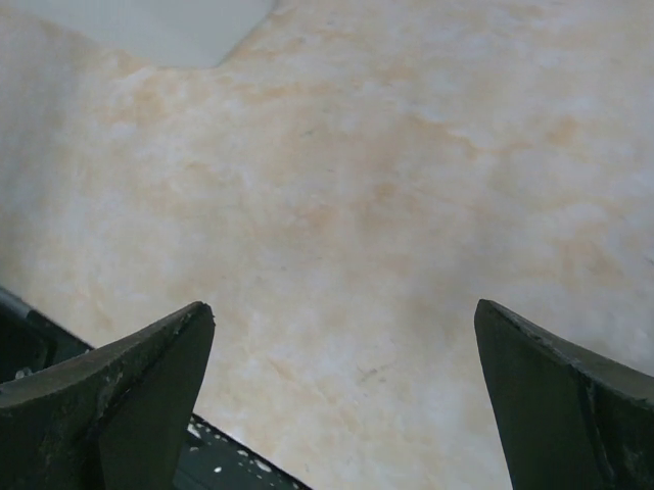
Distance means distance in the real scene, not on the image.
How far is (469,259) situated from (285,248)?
0.420 feet

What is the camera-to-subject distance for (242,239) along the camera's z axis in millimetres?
333

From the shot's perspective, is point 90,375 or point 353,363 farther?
point 353,363

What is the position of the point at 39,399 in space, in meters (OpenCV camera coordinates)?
(-0.045, 0.024, 0.071)

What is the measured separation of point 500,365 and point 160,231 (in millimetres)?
307

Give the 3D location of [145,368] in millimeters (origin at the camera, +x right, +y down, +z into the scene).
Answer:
(-41, 28, 102)

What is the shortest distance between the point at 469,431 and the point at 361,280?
115mm

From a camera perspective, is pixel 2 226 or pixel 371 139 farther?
pixel 2 226

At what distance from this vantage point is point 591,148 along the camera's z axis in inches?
9.53

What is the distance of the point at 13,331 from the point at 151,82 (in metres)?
0.26

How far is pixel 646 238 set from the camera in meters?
0.23

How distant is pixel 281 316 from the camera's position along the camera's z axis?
318mm

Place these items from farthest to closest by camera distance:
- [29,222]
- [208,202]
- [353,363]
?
[29,222] > [208,202] > [353,363]

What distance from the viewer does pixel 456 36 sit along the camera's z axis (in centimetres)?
27.5

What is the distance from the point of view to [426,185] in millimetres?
280

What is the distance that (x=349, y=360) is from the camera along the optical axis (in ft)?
0.97

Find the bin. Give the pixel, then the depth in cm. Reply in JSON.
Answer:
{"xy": [177, 29], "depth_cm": 36.6}

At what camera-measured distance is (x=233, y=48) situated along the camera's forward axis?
1.126 feet
